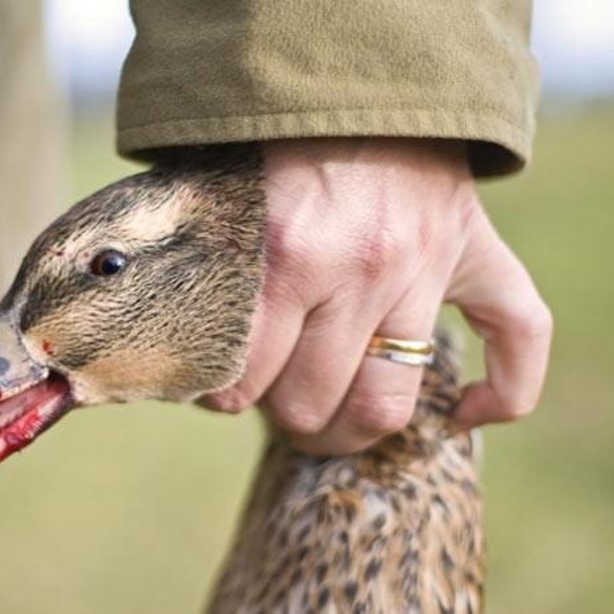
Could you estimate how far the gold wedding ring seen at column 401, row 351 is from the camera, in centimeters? 60.9 centimeters
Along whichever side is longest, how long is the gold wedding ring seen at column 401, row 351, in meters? 0.020 meters
